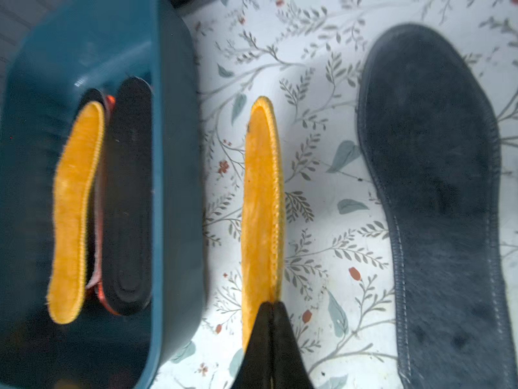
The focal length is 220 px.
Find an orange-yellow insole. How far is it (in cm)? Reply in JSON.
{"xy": [76, 169], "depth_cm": 25.5}
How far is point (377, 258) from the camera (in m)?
0.164
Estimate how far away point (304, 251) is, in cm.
18.4
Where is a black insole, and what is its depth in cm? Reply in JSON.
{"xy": [126, 258], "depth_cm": 22.0}
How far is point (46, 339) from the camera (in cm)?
24.2
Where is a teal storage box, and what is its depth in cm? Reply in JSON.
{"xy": [102, 42], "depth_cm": 26.5}
